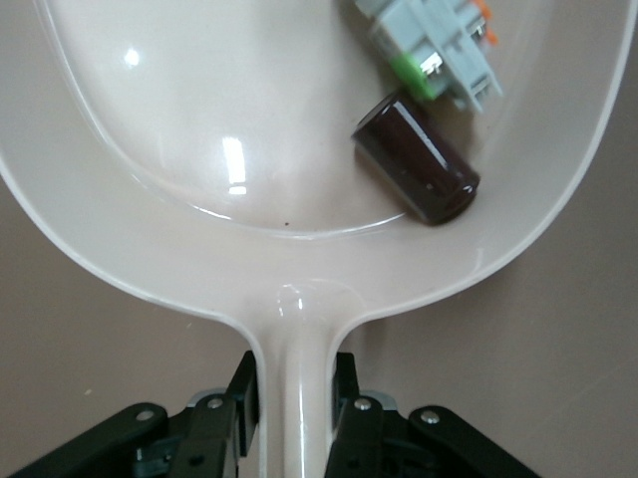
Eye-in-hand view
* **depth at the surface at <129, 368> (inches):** 12
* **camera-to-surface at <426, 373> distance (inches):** 10
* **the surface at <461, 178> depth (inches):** 7
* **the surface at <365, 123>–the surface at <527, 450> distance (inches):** 10
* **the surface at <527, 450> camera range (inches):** 10
